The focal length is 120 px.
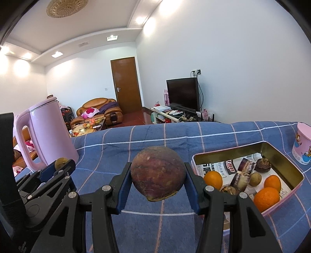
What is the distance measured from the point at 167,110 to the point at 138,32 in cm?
306.9

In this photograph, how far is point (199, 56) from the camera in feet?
4.212

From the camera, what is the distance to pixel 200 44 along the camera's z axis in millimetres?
1161

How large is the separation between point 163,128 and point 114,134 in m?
0.141

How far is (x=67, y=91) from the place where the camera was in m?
3.155

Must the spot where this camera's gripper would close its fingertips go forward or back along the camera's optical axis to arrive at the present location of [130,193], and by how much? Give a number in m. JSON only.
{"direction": "forward", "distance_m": 0.070}

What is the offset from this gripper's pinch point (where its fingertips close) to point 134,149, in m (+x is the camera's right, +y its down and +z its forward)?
(-0.058, 0.002, 0.165)

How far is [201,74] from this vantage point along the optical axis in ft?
4.505

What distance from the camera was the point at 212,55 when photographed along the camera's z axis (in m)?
1.078

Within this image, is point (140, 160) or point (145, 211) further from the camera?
point (145, 211)

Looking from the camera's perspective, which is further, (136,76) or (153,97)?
(136,76)

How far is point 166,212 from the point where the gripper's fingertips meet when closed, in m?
0.089

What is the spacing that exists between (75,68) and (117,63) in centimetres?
156.2

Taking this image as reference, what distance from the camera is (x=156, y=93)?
2995 mm

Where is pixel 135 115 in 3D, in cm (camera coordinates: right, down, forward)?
(-71.3, -61.4, 388.7)

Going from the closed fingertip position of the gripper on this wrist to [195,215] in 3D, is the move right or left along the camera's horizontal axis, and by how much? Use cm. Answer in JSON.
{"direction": "right", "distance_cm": 5.6}

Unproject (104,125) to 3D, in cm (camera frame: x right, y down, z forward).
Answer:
(-100.1, -15.9, 214.3)

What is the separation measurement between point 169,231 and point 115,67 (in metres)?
4.548

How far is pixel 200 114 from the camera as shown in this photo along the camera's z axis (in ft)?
4.372

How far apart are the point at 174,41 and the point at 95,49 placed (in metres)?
3.245

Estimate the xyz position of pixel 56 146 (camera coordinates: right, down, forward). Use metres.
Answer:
(-0.279, 0.033, 0.245)

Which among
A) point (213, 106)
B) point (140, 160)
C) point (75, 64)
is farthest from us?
point (75, 64)

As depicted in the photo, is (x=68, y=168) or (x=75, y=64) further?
(x=75, y=64)

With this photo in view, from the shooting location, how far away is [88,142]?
1.138 feet

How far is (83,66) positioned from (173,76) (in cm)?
336.3

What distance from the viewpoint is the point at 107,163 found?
0.288 m

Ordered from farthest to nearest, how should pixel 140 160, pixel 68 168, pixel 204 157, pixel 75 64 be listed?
pixel 75 64, pixel 204 157, pixel 68 168, pixel 140 160
